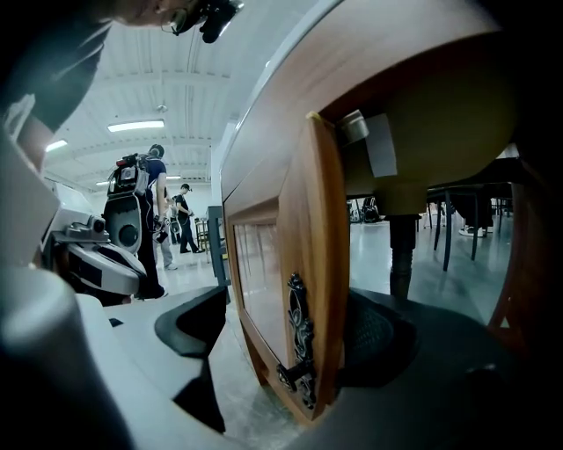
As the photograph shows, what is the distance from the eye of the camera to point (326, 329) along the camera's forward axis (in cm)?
6.1

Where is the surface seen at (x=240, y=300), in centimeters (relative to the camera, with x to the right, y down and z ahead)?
(-8.5, 16.7, 25.5)

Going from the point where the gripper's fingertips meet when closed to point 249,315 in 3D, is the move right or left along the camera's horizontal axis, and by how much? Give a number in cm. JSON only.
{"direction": "left", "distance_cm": 5.1}

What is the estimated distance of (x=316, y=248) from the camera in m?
0.067

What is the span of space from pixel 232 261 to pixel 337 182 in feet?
0.857

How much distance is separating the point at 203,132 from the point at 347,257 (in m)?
3.851

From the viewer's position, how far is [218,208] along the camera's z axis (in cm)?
89.3

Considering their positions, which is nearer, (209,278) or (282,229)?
(282,229)

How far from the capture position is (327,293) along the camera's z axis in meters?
0.062

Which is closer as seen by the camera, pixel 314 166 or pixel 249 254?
pixel 314 166

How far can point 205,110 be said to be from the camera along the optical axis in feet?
6.361

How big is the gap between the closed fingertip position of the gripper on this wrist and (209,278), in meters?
1.654

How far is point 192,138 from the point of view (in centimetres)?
269.5

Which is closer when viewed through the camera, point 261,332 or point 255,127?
point 255,127

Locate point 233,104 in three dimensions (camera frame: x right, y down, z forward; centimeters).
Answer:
(-79.5, -202.3, 174.2)

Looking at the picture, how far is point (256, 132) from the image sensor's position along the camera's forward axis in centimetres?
11.6

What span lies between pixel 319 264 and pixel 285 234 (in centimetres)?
3.6

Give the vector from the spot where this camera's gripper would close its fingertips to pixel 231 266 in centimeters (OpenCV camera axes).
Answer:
(-9.9, 4.4, 16.5)

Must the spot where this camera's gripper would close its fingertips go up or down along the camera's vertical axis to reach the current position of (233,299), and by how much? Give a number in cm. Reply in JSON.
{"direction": "down", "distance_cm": 55.8}

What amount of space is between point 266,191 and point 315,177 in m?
0.055

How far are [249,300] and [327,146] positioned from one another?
236 mm

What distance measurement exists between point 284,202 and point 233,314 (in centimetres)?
98.2

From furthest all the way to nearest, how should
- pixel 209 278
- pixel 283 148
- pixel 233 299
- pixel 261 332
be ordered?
pixel 209 278 → pixel 233 299 → pixel 261 332 → pixel 283 148

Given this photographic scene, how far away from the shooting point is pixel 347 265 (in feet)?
0.210

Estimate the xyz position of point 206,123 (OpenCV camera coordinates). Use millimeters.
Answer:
(-1645, -2209, 2315)

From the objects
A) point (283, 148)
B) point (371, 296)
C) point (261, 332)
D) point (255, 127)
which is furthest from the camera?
point (261, 332)

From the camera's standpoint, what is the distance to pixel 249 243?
0.173 meters
